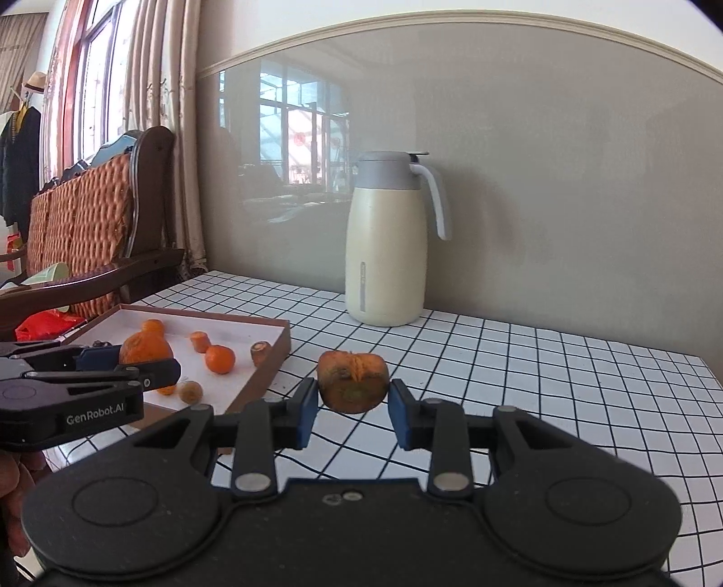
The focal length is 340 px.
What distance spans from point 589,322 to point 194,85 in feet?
3.454

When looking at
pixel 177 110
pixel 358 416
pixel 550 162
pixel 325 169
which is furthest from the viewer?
pixel 177 110

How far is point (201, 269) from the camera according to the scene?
0.853 meters

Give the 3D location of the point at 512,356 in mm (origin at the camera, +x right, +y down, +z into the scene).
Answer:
(228, 70, 448)

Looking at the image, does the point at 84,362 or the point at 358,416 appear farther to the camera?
the point at 358,416

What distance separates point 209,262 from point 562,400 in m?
0.879

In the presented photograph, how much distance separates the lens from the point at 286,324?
452 millimetres

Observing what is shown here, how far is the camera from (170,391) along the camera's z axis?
0.352 m

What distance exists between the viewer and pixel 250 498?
52 mm

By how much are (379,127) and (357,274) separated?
289 millimetres

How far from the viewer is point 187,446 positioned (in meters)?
0.067

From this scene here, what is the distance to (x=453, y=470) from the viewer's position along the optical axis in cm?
6.1

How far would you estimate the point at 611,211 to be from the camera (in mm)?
427

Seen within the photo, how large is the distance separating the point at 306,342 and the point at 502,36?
2.031ft

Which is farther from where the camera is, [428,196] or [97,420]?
[428,196]

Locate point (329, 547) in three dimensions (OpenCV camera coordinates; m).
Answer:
(-0.004, 0.037, 0.042)

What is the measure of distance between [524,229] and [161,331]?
2.017 ft

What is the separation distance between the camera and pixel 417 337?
50.9 cm

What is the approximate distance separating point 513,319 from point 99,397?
60.5 cm

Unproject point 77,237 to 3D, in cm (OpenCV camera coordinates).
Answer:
(-94.1, -23.9, 83.9)

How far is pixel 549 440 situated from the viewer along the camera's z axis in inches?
2.82

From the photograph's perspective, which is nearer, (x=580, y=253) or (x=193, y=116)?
(x=580, y=253)

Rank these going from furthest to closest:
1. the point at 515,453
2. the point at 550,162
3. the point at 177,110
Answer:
the point at 177,110 > the point at 550,162 > the point at 515,453
